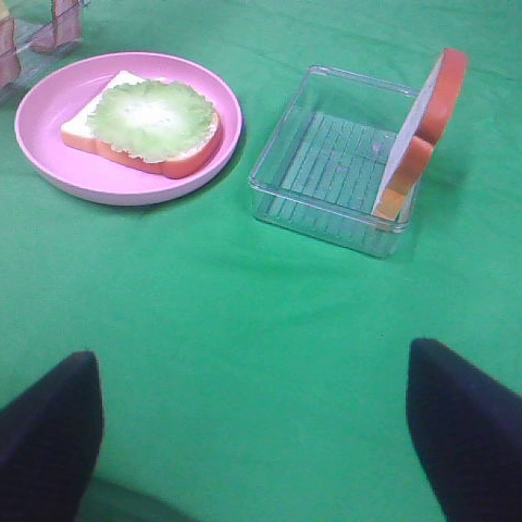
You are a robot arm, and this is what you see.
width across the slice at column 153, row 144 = 13.3 cm
